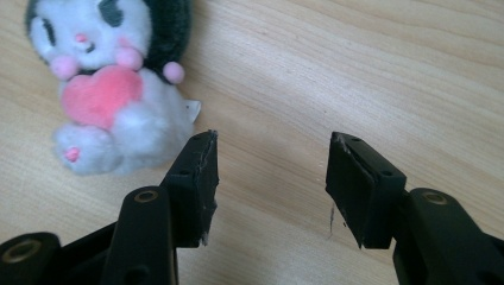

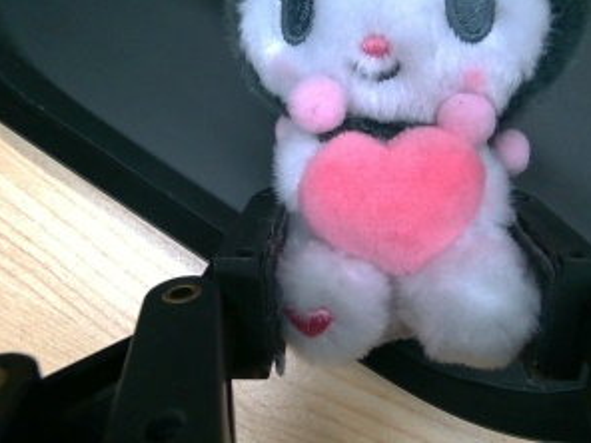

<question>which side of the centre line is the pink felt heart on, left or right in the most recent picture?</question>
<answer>right</answer>
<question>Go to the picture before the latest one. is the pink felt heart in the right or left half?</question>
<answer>left</answer>
